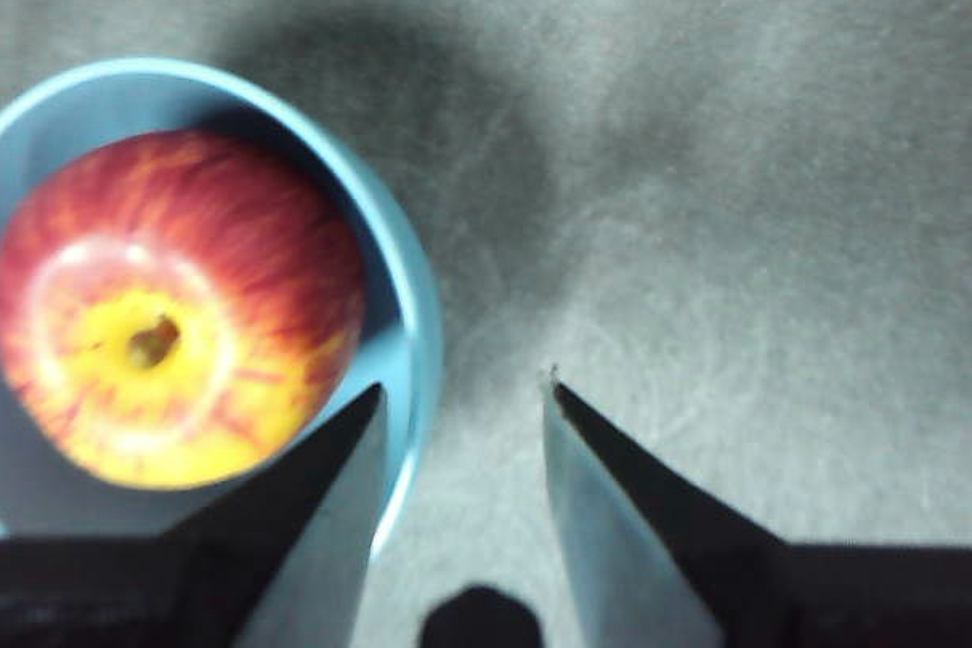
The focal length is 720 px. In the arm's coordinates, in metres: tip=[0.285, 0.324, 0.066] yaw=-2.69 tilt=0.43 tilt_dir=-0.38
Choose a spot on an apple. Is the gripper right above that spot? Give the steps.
Apple: pixel (172, 313)
Going straight down, the gripper lands at: (528, 353)
Gap right in the image: about -0.055 m
Gap up in the image: about 0.015 m
Image right, in the arm's axes = (cos(yaw), sin(yaw)) = (cos(-2.69), sin(-2.69)) = (-0.900, -0.436)
Image up, in the arm's axes = (-sin(yaw), cos(yaw)) = (0.436, -0.900)
Move = gap right * image right + gap up * image up = -0.055 * (-0.900, -0.436) + 0.015 * (0.436, -0.900) = (0.056, 0.010) m
Goal = tip + move = (0.285, 0.324) + (0.056, 0.010) = (0.341, 0.334) m
Length of the move = sqrt(0.056^2 + 0.010^2) = 0.057 m
Lined up (within 0.02 m)? 0.057 >= 0.02, so no
